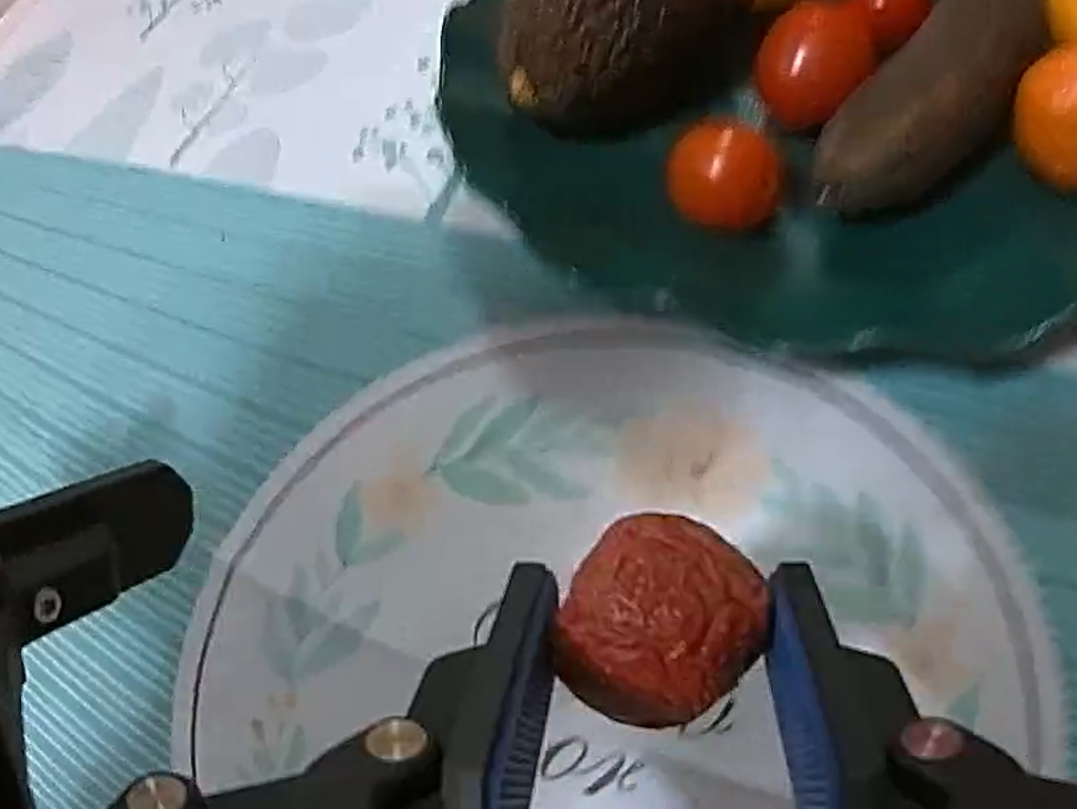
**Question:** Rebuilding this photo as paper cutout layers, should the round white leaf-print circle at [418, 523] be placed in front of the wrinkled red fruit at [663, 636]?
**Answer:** No

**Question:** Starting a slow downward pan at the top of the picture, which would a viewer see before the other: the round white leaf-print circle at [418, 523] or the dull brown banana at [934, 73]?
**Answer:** The dull brown banana

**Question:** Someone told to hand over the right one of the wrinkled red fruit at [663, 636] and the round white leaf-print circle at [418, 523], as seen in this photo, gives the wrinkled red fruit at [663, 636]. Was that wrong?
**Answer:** No

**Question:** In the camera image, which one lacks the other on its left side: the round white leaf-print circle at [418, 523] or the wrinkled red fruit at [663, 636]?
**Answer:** The round white leaf-print circle

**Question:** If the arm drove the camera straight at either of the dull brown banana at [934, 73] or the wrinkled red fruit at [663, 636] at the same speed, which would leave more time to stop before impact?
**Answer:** The dull brown banana

